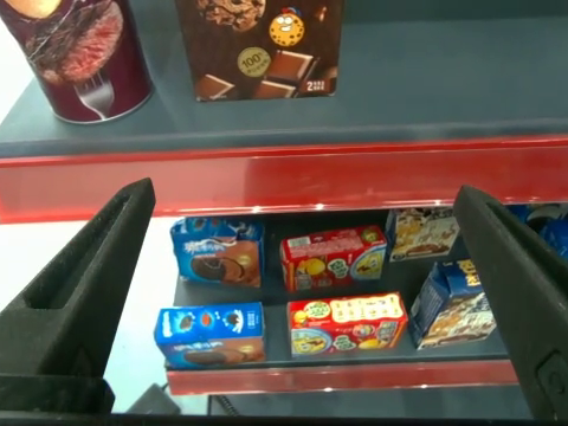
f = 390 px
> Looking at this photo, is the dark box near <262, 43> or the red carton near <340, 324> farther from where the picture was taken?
the red carton
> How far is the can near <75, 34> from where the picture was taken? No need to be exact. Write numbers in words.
one hundred ninety-four millimetres
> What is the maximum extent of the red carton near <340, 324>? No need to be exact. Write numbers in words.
one hundred forty-nine millimetres
